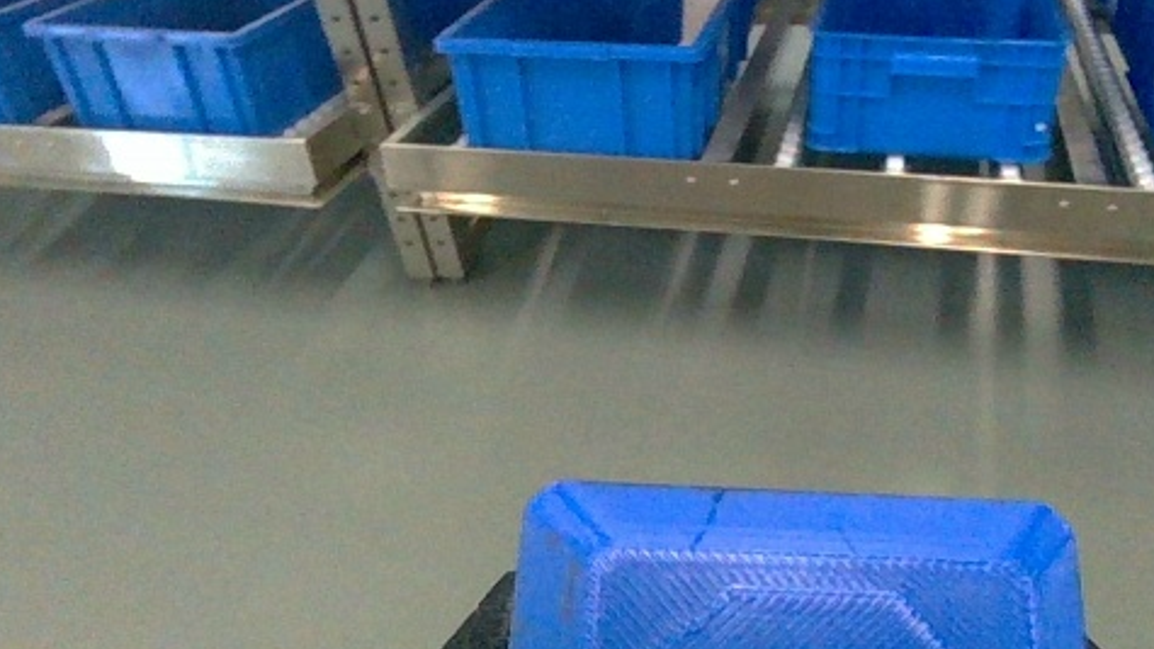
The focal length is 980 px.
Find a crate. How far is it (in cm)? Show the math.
Pixel: (938, 57)
Opposite edges: (814, 49), (1061, 63)
Size in pixels = √((1061 - 814)² + (63 - 49)²) = 247 px
Actual size ≈ 30.9 cm
Distance = focal length × actual size / size in pixels = 980 × 30.9 / 247 = 122.6 cm
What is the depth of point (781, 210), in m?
1.325
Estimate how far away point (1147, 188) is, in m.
1.274
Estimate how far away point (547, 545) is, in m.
0.073
